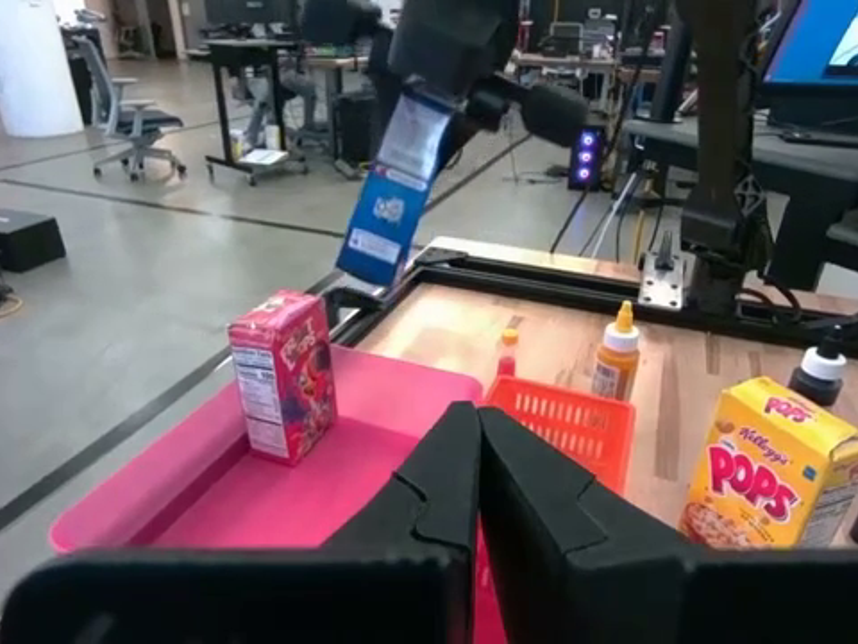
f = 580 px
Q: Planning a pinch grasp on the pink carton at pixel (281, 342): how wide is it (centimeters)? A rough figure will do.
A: Just about 8 cm.
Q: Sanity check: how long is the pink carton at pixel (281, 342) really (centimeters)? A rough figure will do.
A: Probably 13 cm.
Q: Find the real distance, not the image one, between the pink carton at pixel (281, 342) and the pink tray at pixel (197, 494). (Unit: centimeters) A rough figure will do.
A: About 13 cm.
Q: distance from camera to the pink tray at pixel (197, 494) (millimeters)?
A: That's 427 mm.
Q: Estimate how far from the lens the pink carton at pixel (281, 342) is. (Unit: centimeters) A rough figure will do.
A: Somewhere near 41 cm.
